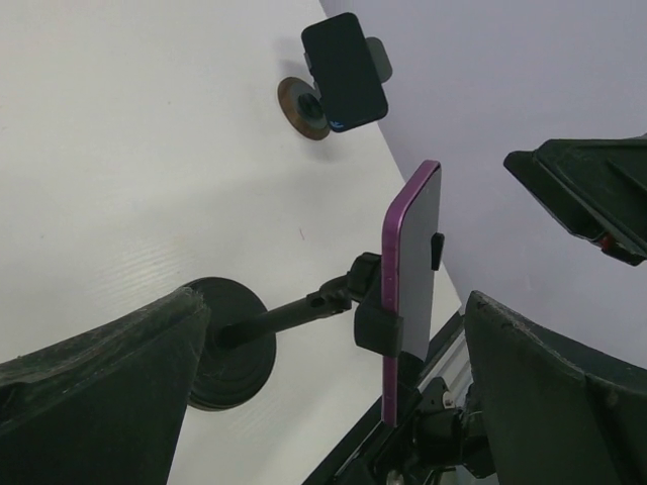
the purple phone located at column 410, row 224 left/right of gripper	right
axial distance tip to the purple phone located at column 410, row 224 (m)	0.049
